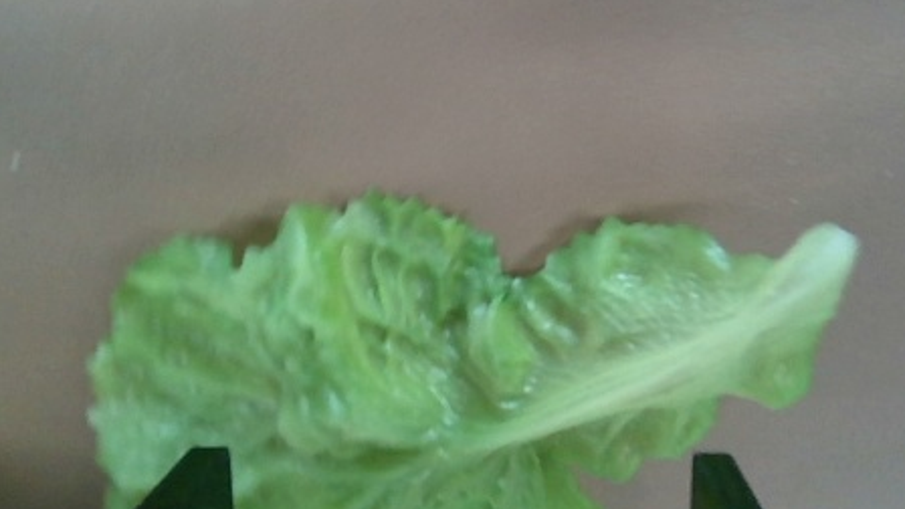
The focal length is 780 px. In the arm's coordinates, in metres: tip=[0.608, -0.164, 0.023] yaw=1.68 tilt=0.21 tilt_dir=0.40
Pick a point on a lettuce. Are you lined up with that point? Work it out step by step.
Lettuce: at (415, 398)
Going straight down, the gripper lands at: (468, 455)
Offset right in the image ≈ -0.011 m
Offset up in the image ≈ 0.012 m
Image right, in the arm's axes = (cos(yaw), sin(yaw)) = (cos(1.68), sin(1.68)) = (-0.109, 0.994)
Image up, in the arm's axes = (-sin(yaw), cos(yaw)) = (-0.994, -0.109)
Move = offset right × image right + offset up × image up = -0.011 × (-0.109, 0.994) + 0.012 × (-0.994, -0.109) = (-0.011, -0.012) m
New position = tip + move = (0.608, -0.164) + (-0.011, -0.012) = (0.597, -0.176) m
Length of the move = √((-0.011)² + (-0.012)²) = 0.016 m
Lined up (within 0.02 m)? 0.016 < 0.02, so yes
